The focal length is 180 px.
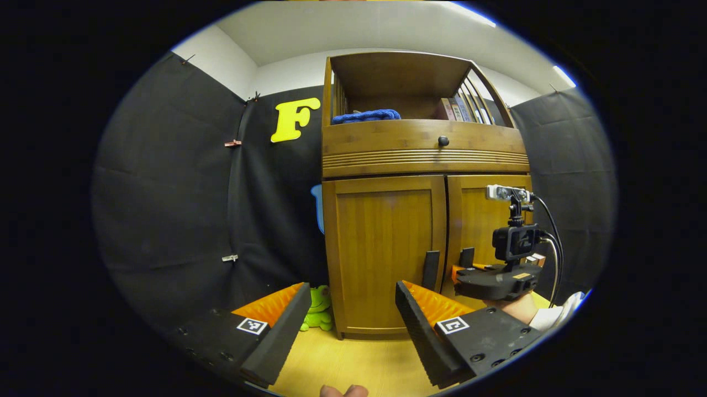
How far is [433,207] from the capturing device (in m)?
0.363

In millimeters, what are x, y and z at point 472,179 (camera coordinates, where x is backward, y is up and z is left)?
(-342, 59, -282)

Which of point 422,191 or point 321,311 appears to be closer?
point 422,191

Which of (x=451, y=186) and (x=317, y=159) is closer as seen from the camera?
(x=451, y=186)

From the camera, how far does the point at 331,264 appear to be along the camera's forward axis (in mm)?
397

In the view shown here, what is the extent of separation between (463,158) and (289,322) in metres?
0.444

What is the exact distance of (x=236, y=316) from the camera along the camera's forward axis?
0.213 feet

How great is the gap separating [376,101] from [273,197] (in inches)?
30.82

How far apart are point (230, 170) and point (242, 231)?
1.269 feet

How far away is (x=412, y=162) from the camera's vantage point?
36.7 centimetres

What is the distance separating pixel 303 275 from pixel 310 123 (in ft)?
3.059

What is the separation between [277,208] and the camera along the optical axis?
2.794ft

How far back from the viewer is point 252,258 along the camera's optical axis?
820mm

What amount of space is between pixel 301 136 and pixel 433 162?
2.358 ft

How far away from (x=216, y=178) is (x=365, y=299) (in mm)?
886

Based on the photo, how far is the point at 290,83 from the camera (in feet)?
3.019

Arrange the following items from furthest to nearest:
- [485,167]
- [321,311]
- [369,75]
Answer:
[369,75]
[321,311]
[485,167]

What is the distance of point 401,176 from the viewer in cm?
37.1

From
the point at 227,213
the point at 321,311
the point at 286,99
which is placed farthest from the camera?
the point at 286,99

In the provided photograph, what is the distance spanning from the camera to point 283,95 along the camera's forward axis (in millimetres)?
887

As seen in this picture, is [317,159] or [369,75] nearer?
[369,75]

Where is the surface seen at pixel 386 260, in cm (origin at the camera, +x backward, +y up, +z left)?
(-38.3, -15.4, -7.9)

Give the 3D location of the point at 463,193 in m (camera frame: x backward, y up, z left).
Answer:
(-0.349, 0.022, -0.255)
